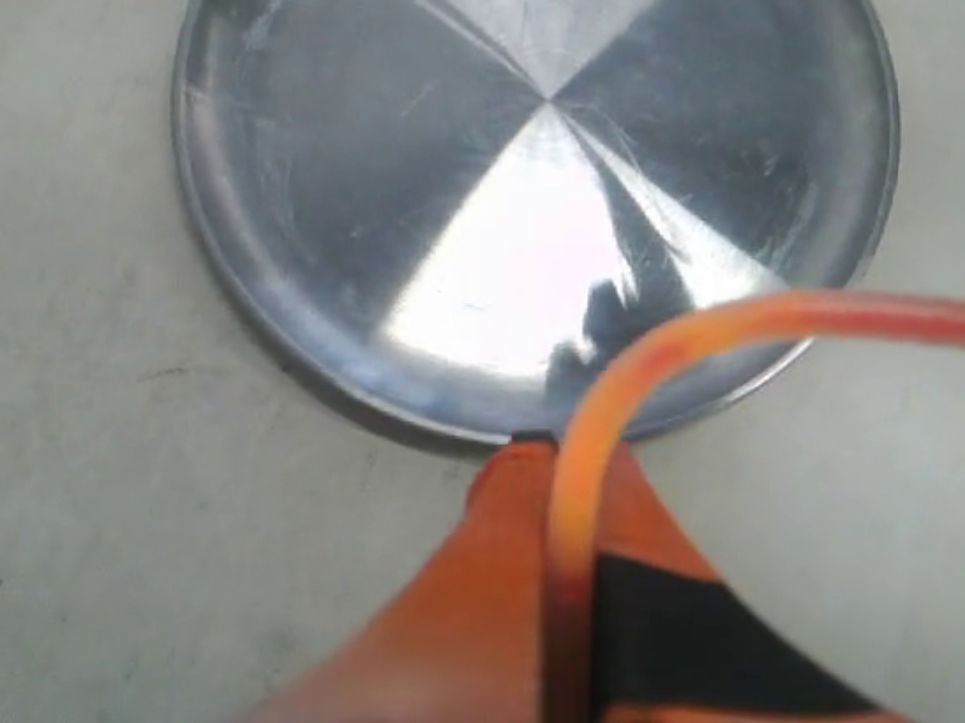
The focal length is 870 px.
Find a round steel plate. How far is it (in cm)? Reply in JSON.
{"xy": [503, 122], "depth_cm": 32.0}
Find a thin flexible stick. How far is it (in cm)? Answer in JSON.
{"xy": [577, 485], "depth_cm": 9.9}
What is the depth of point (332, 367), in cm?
27.7
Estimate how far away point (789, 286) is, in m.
0.307
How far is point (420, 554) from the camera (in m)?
0.273
